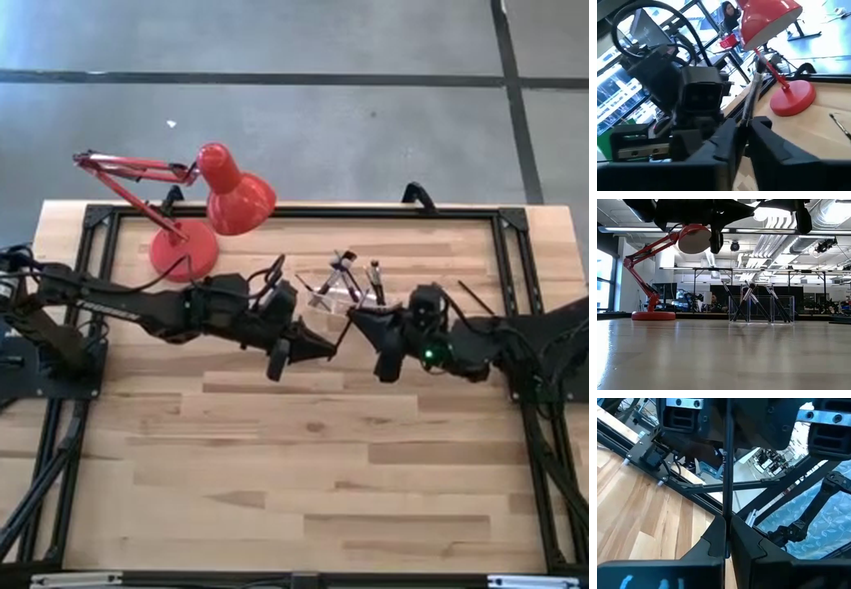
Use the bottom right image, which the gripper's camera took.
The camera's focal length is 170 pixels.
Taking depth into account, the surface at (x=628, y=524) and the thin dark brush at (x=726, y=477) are 31.1 centimetres apart.
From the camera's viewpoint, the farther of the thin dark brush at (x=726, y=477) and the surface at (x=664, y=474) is the surface at (x=664, y=474).
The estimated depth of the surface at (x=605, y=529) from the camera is 28.9 centimetres.
